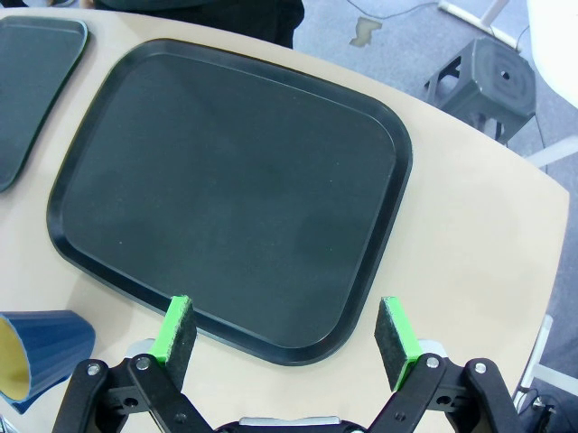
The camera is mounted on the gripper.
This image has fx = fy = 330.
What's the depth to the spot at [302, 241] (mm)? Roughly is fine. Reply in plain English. 299 millimetres or so.
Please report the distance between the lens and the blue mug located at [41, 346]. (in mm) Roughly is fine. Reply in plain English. Looks like 200 millimetres.
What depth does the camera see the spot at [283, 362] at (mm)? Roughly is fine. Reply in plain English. The depth is 273 millimetres.
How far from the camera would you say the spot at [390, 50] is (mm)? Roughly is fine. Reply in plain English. About 1262 millimetres from the camera.
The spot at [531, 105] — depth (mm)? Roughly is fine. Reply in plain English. Somewhere near 810 millimetres.
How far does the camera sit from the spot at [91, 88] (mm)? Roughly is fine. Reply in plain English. Looks like 323 millimetres.
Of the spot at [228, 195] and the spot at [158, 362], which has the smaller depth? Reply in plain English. Closer: the spot at [158, 362]
